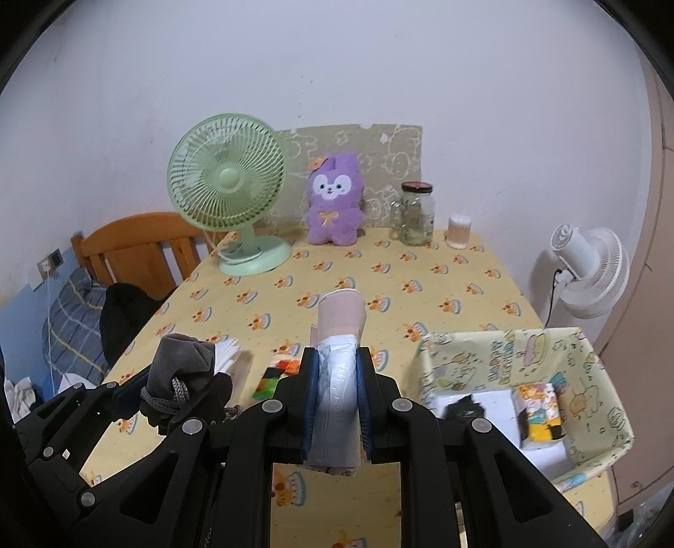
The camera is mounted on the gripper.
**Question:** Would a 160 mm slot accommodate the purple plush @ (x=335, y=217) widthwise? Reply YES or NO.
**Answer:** YES

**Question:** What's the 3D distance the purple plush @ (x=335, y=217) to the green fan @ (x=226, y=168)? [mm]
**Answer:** approx. 271 mm

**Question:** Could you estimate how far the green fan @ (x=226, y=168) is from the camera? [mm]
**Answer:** approx. 358 mm

